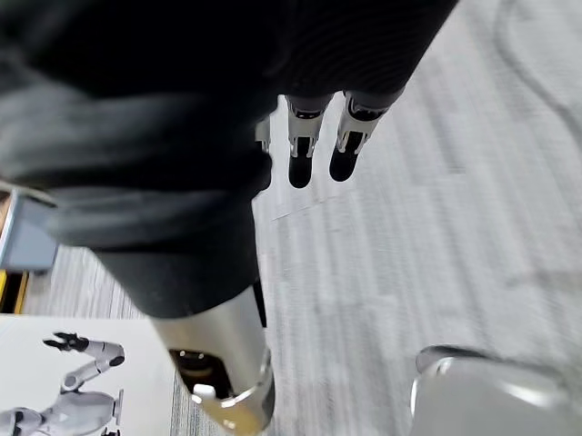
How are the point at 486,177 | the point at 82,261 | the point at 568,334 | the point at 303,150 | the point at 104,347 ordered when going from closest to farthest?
the point at 303,150
the point at 568,334
the point at 486,177
the point at 104,347
the point at 82,261

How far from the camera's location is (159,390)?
2.628 feet

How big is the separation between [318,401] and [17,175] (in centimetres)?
66.3

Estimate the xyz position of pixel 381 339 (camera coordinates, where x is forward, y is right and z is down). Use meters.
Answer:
(0.537, 0.199, 0.218)

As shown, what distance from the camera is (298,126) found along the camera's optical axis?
13.8cm

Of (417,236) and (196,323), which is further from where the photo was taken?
(417,236)

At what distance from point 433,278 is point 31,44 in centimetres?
58.7

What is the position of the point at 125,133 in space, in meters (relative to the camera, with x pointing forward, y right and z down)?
(0.046, -0.026, -0.016)

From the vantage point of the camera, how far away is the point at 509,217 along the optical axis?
47.0cm

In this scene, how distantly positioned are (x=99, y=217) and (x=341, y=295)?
1.964 feet

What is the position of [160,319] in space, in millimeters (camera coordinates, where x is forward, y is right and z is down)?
(65, -28, 21)

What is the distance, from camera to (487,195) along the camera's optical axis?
0.495 metres

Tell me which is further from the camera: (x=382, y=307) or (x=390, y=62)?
(x=382, y=307)

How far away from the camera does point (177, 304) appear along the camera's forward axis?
62 millimetres

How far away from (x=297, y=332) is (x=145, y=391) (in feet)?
1.598

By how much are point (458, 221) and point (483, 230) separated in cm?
4.1

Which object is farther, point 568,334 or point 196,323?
point 568,334

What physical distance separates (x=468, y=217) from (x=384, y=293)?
213 millimetres

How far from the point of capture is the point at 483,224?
1.604 ft

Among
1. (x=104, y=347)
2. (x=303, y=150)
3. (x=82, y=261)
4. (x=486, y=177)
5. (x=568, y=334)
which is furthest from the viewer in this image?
(x=82, y=261)

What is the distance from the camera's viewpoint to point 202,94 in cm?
4.6

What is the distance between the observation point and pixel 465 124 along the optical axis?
541 millimetres

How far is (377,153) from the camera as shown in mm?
634
